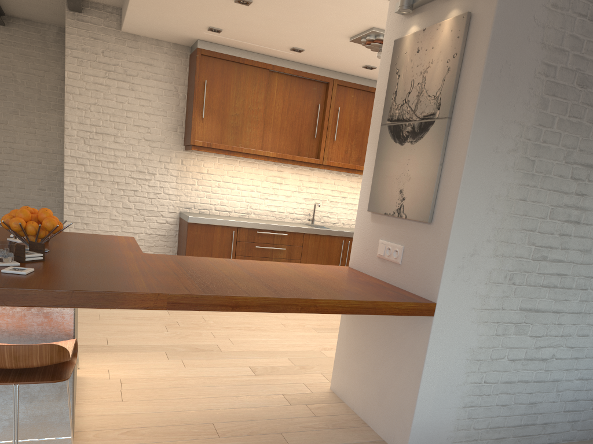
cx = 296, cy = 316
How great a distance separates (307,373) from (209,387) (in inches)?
33.5

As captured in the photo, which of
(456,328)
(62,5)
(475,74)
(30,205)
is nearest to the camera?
(475,74)

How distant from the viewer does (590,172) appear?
276 cm

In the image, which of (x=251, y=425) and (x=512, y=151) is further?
(x=251, y=425)

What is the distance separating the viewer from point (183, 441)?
274 centimetres

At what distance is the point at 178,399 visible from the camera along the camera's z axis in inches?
127

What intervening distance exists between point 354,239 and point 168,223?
11.8ft

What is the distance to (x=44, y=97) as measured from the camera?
268 inches

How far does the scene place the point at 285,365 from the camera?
410cm

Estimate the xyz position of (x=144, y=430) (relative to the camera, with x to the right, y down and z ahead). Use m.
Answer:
(-0.84, 0.64, 2.80)

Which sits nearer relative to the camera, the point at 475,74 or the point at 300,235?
the point at 475,74

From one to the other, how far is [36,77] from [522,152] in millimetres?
6619

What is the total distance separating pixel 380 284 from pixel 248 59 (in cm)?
401

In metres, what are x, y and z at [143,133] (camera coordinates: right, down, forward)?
(-1.80, -2.15, 5.96)

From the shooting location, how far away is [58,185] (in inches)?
281

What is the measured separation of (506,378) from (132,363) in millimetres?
2549

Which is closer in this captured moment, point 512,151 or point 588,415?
point 512,151

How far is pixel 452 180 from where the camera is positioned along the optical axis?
2.53 meters

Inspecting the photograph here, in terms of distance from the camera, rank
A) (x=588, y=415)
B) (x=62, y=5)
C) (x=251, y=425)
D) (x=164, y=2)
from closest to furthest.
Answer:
(x=251, y=425)
(x=588, y=415)
(x=164, y=2)
(x=62, y=5)

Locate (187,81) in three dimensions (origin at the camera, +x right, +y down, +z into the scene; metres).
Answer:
(-1.29, -2.77, 5.97)

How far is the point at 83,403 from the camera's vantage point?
3.02m

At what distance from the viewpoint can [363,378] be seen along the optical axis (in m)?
3.29

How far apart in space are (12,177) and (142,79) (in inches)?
100.0
